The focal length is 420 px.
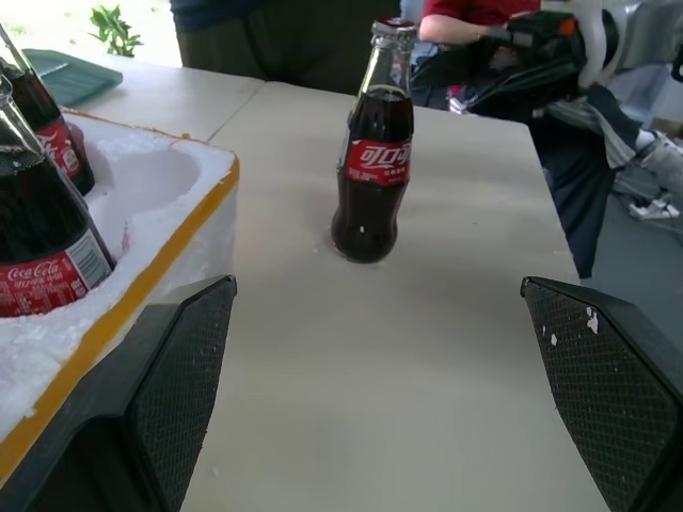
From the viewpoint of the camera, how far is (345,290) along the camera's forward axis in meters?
0.33

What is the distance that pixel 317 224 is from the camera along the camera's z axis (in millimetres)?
386

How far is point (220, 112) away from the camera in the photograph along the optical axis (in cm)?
56.5

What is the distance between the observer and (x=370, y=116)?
28.7 cm

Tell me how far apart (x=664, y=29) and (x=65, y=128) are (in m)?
0.43

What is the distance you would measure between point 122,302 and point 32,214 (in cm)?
4.7

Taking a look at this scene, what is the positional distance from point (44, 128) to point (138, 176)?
54 millimetres

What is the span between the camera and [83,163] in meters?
0.26

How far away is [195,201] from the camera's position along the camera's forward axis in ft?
0.75

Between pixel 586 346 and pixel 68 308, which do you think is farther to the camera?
pixel 68 308

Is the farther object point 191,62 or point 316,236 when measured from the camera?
point 191,62

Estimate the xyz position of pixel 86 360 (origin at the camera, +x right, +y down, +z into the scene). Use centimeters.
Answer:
(-9.6, 3.9, 16.0)

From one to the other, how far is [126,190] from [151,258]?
3.85 inches

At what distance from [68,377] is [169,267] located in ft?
0.23

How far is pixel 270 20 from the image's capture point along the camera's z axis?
2.087ft

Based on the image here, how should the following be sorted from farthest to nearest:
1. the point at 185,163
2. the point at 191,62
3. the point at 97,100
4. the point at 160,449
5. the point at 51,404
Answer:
the point at 191,62 → the point at 97,100 → the point at 185,163 → the point at 51,404 → the point at 160,449

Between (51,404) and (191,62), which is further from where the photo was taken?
(191,62)

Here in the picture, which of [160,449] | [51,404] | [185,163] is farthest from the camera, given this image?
[185,163]

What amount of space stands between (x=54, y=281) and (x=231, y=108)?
464 millimetres

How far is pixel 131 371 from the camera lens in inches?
2.41

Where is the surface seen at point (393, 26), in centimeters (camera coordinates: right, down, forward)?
(3.4, -14.7, 26.6)

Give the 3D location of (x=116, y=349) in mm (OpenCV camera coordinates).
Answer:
(-35, 14, 66)

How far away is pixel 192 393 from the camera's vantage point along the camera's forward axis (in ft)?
0.25
